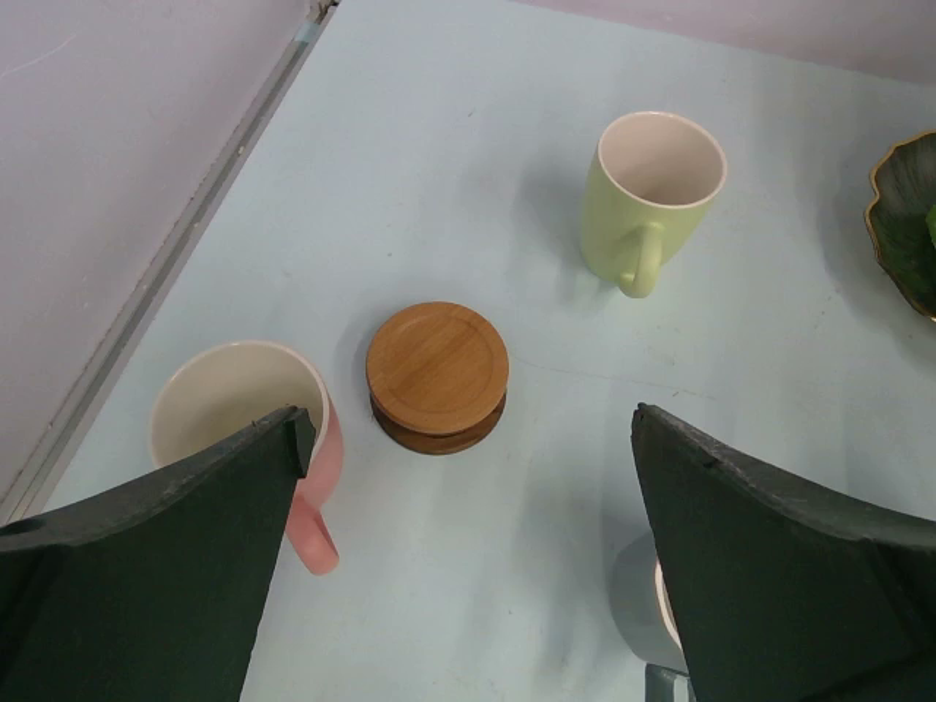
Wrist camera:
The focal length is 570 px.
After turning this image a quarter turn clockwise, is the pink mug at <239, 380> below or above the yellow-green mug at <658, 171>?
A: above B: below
A
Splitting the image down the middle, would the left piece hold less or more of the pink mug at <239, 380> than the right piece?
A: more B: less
A
